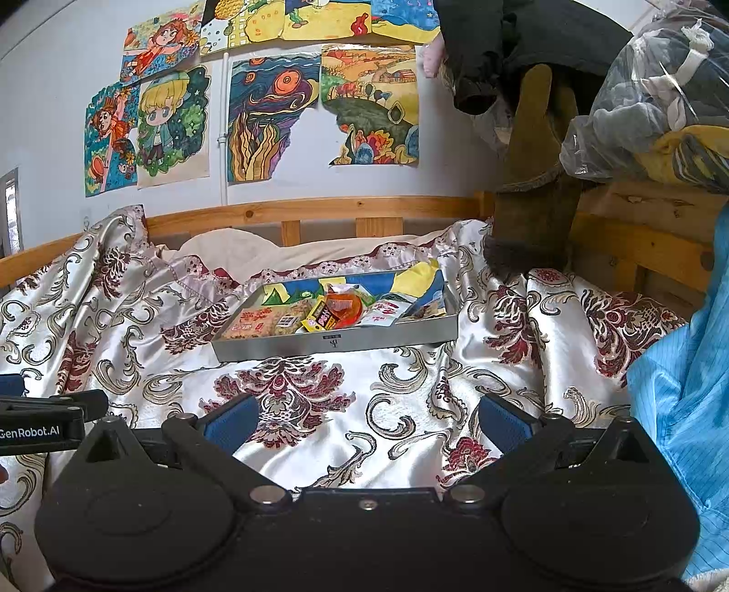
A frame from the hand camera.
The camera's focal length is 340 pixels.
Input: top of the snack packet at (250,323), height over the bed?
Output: 1.6 cm
